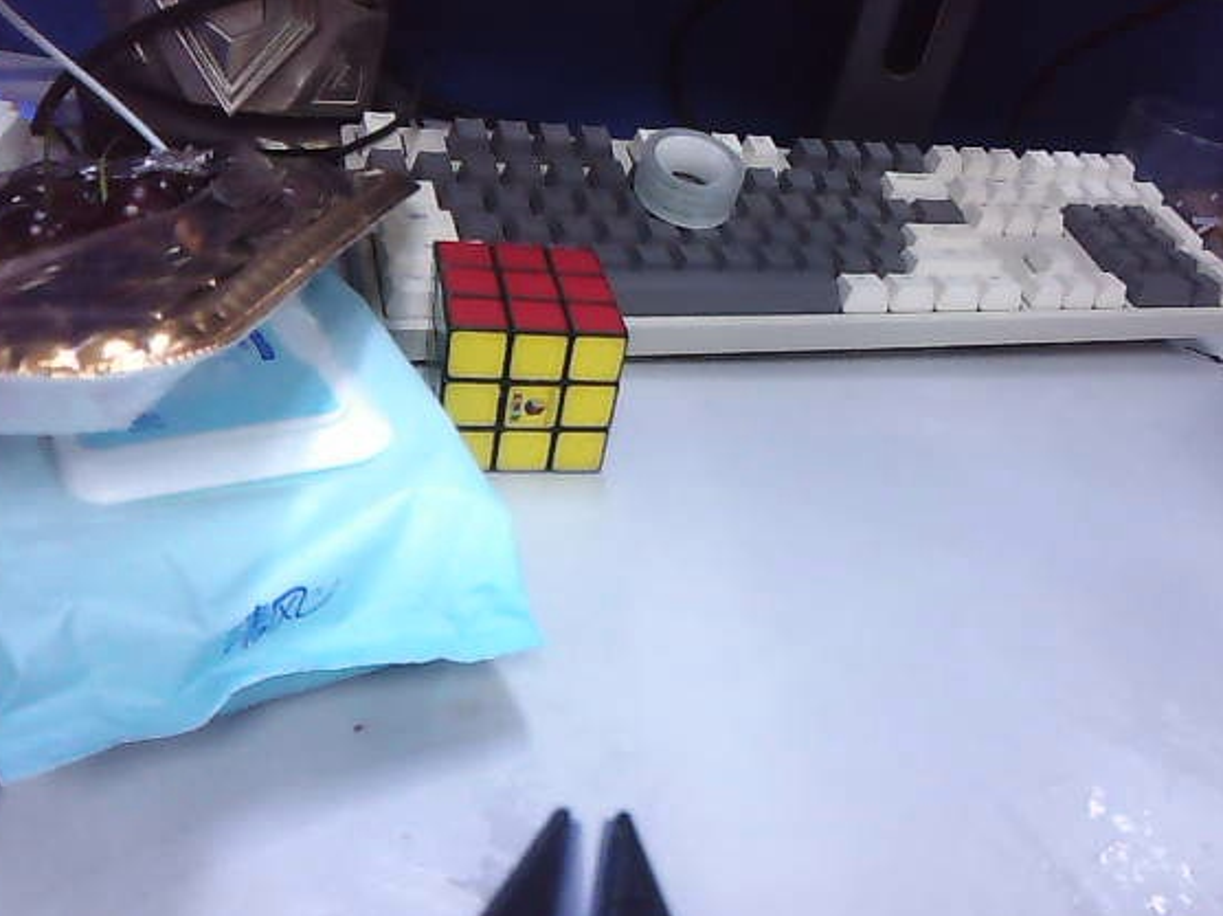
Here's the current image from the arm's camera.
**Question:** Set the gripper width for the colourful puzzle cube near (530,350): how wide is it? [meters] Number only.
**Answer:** 0.055

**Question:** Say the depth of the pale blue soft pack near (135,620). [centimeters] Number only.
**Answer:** 21.2

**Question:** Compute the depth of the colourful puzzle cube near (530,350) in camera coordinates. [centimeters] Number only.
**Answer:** 30.0

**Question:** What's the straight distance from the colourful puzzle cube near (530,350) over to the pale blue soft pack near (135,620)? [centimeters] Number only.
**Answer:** 12.9

